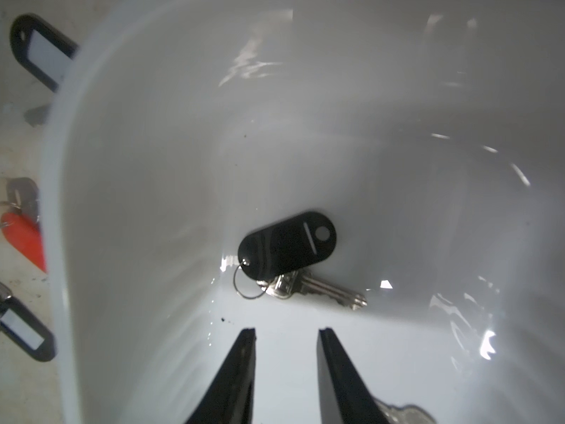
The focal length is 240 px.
Input: Could you check if the black tag @ (x=286, y=244) is closer to the camera than 5 cm? (yes/no)
Output: No
Input: Work out how far the spot at pixel (x=190, y=390) is from the camera's viewpoint. Tell me briefly.
Output: About 14.6 cm from the camera.
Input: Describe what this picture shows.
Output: A gripper reaches into a white plastic container holding a silver key on a black tag, with more tags lying outside it on the left.
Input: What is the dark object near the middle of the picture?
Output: It is a black key tag with a metal ring.
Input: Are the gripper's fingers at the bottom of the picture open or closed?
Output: The gripper's fingers are open.
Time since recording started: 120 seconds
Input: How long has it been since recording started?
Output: It has been 120 seconds since recording started.
